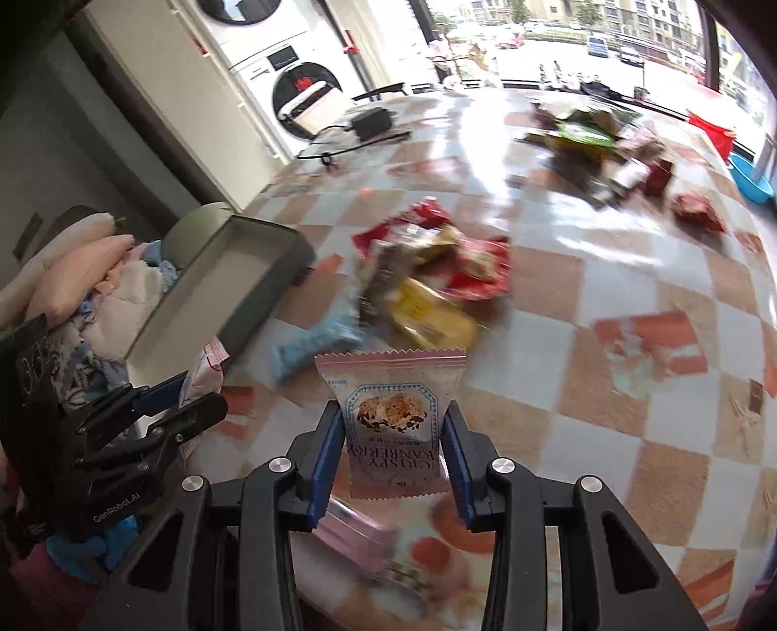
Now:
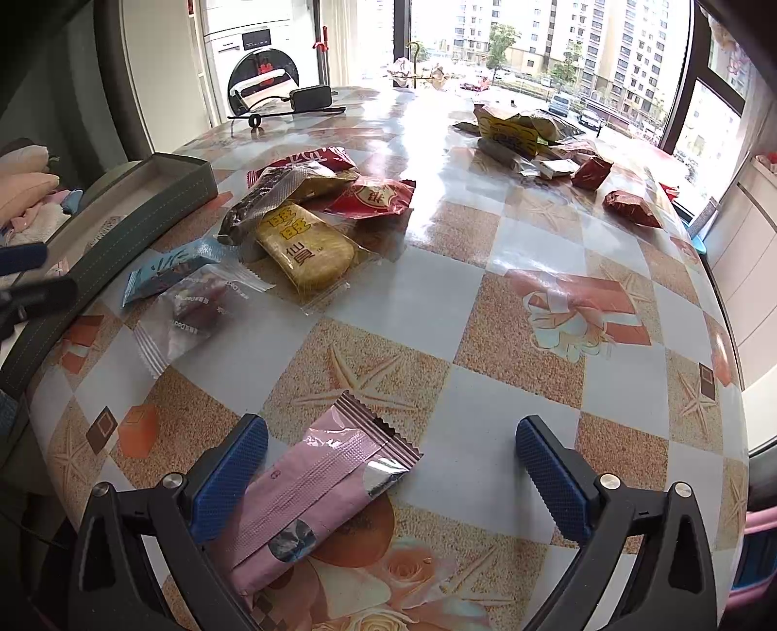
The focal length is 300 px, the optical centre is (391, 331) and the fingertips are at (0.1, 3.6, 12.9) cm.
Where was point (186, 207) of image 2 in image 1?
[294, 272]
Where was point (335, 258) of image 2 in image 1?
[462, 338]
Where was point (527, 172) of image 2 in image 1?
[601, 195]
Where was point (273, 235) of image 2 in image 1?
[404, 317]
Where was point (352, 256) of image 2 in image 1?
[474, 332]
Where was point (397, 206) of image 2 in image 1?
[500, 272]
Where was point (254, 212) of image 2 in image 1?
[382, 296]
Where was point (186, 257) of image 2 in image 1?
[329, 340]
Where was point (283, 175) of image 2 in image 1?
[397, 255]
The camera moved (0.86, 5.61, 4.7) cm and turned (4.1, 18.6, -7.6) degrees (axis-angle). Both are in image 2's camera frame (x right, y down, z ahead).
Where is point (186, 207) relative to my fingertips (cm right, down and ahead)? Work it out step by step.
Same point in image 1: (294, 272)
Lens distortion: too large to triangulate
Estimated depth ≈ 19.6 cm
Right of the camera ≈ -17.5 cm
Down from the camera ≈ -10.6 cm
Offset = (right, down, depth) - fingertips = (-17.5, -10.6, 19.6) - (0.1, 3.6, 12.9) = (-17.6, -14.2, 6.7) cm
Would the fingertips close on that exact spot? no
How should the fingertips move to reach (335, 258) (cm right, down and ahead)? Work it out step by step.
Same point in image 1: (462, 338)
Lens distortion: small
With the camera's turn undone = (462, 338) rotated by (-4.1, -18.6, 7.6) degrees = (361, 362)
Parallax in y = 362 - 258 = 104 px
Pixels from centre = 362 - 331 = 31 px
Depth = (focal length × move down - pixels from centre × move ahead) / parallax = (300 × 5.61 - 31 × 4.7) / 104 = (1683 - 145.7) / 104 = 1537.3 / 104 = 14.8 cm
Right of the camera = (x - centre x) × depth / focal length = (335 - 391) × 14.8 / 300 = -2.8 cm
Down from the camera = (y - centre y) × depth / focal length = (258 - 331) × 14.8 / 300 = -3.6 cm
Offset = (right, down, depth) - fingertips = (-2.8, -3.6, 14.8) - (0.1, 3.6, 12.9) = (-2.9, -7.2, 1.9) cm
Would the fingertips close on that exact spot? no
